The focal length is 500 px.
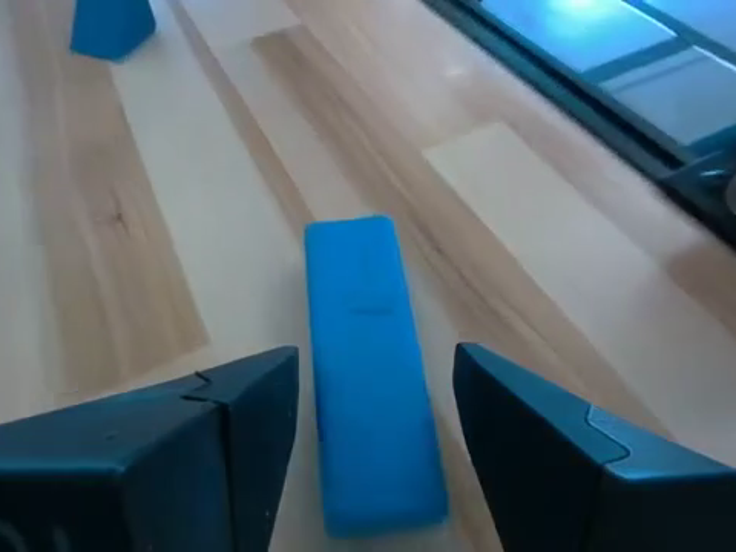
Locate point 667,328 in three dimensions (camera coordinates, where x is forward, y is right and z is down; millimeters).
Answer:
(131, 75, 13)

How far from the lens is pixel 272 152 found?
0.174 meters

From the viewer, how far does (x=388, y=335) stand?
0.104m

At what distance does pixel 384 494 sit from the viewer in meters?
0.091

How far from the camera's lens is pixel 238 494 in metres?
0.062

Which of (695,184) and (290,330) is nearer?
(290,330)

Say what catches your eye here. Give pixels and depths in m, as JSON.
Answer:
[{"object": "blue bar", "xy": [367, 364], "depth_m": 0.101}]

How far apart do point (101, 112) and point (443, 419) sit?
0.175 metres

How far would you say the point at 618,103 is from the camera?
0.184 metres

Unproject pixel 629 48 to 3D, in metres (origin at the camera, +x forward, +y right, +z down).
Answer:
(0.203, 0.102, -0.090)

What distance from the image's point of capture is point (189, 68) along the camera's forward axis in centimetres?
20.8

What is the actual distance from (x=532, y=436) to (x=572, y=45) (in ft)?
0.609

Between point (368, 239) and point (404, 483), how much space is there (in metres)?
0.054

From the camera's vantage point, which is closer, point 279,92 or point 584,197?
point 584,197

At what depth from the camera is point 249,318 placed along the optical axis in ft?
0.442

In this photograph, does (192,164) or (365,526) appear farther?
(192,164)

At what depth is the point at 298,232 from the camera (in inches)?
6.04

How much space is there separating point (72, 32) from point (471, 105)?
7.04 inches
